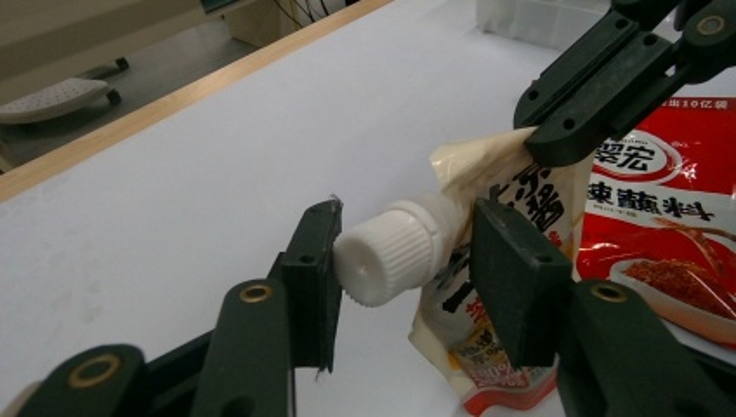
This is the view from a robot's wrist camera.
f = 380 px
The pouch seen at (450, 322) and the white cap seen at (391, 252) sit about 5.3 cm from each other.
The width across the white cap works out to 3.3 cm.
